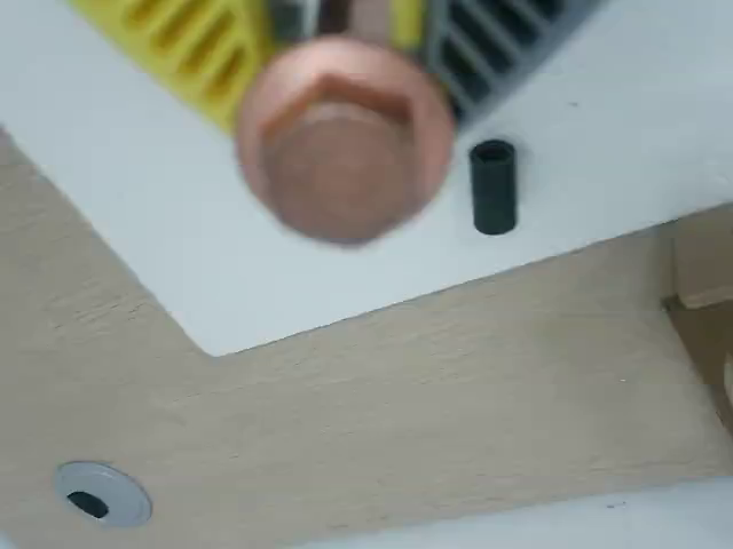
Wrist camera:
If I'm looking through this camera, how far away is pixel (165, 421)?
Roughly 0.376 m.
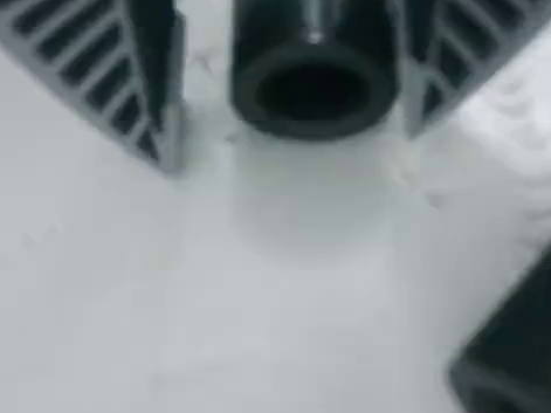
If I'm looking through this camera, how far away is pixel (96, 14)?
Roughly 0.091 m.
